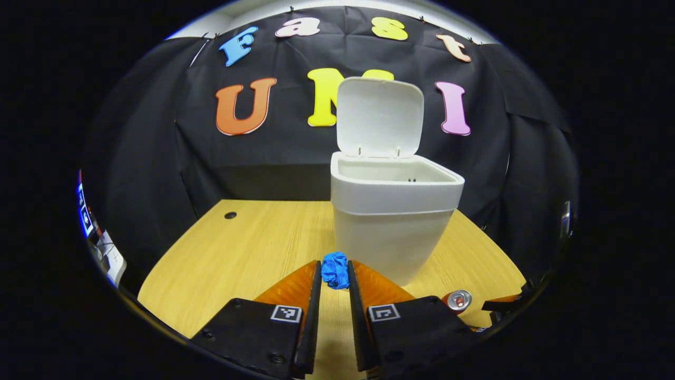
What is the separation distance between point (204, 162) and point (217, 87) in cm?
38.9

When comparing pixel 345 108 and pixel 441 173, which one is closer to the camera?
pixel 441 173

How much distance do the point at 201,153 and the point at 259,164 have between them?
30.2 centimetres

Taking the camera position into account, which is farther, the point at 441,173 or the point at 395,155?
the point at 395,155

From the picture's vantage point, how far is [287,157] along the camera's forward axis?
1.964 ft

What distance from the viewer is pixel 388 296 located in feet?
0.263

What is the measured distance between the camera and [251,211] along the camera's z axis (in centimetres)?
56.6

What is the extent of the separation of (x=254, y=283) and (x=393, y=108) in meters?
0.506

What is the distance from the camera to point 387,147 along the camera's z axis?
32.7 centimetres

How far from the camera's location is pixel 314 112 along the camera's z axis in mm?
545

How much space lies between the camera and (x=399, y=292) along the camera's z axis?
84 mm

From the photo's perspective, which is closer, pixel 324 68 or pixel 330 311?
pixel 330 311

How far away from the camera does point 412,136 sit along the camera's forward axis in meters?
0.313

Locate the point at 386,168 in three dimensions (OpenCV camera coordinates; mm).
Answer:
(106, -57, 343)

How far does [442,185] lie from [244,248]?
46.8 centimetres

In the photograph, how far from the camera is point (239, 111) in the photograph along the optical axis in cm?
51.0

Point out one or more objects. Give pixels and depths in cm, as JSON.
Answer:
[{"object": "desktop", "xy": [248, 248], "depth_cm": 38.2}, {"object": "white bin", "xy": [392, 221], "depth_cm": 19.5}, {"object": "blue crumpled paper ball", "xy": [335, 270], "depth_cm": 12.4}]

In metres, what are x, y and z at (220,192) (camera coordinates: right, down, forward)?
(-0.528, 0.006, 0.626)
